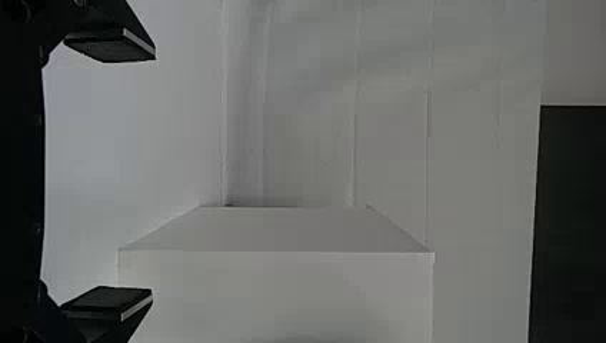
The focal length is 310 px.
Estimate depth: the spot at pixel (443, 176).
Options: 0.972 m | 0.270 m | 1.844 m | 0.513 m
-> 0.972 m
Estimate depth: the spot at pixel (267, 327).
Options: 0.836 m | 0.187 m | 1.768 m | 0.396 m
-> 0.396 m
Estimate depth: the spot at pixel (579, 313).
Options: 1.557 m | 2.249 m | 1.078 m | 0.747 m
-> 1.078 m
